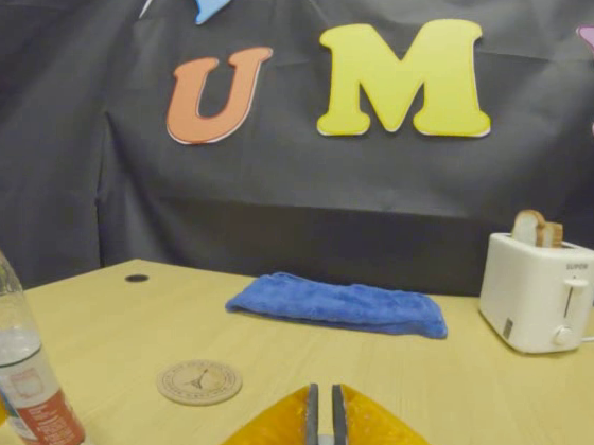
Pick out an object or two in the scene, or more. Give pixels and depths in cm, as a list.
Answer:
- coaster (198, 383): 31.5 cm

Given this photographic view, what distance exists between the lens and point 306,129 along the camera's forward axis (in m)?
0.715

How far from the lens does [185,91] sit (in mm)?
865

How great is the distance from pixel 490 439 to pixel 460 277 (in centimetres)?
43.7

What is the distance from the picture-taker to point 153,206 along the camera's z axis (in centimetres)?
88.9

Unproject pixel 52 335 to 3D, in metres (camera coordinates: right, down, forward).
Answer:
(-0.378, 0.183, 0.383)

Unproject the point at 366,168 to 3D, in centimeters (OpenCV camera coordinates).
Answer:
(13.8, -12.3, 66.0)

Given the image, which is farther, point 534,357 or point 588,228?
point 588,228

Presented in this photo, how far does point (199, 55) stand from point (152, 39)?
0.918 feet

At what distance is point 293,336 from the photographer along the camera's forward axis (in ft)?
1.503

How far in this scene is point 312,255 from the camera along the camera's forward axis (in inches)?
28.00

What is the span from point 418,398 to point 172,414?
25.1cm

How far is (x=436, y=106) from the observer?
1.926 feet

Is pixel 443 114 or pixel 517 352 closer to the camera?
pixel 517 352

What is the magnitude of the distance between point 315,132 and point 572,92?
550 millimetres

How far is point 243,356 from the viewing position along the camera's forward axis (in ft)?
1.287

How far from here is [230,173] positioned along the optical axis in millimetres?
783

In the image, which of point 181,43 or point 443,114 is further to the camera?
point 181,43
